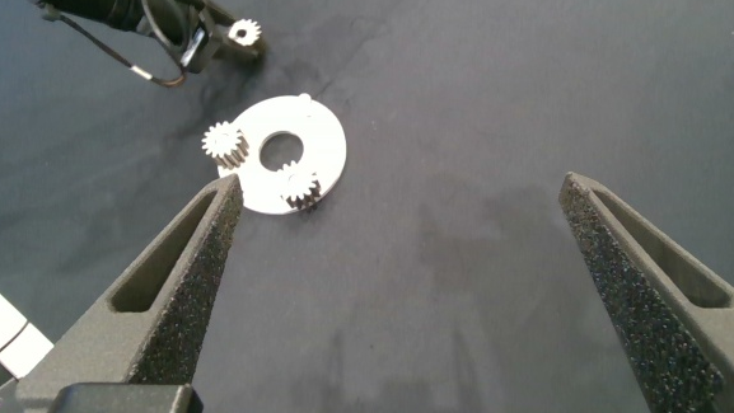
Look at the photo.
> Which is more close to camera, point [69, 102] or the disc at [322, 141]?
disc at [322, 141]
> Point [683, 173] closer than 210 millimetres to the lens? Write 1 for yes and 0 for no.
0
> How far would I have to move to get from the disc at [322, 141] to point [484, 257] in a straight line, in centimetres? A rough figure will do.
20
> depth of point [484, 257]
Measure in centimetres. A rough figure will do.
38
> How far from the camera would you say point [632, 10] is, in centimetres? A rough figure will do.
47
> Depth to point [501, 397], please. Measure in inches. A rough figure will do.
13
